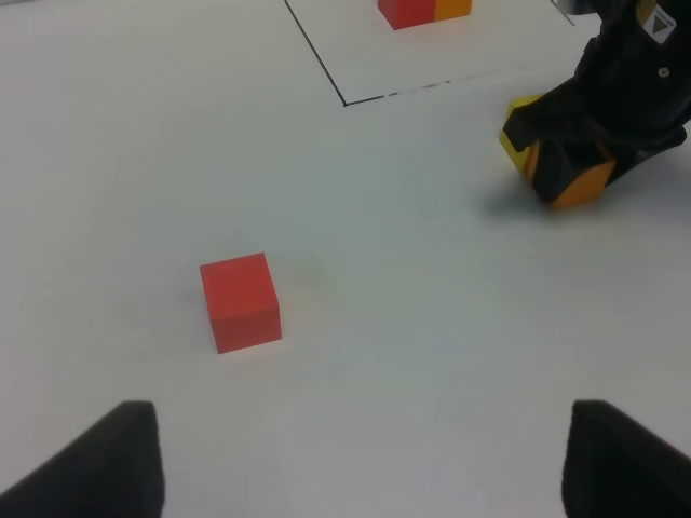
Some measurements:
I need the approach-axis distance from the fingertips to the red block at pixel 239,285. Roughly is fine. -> Around 10 inches forward.
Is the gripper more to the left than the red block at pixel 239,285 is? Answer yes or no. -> no
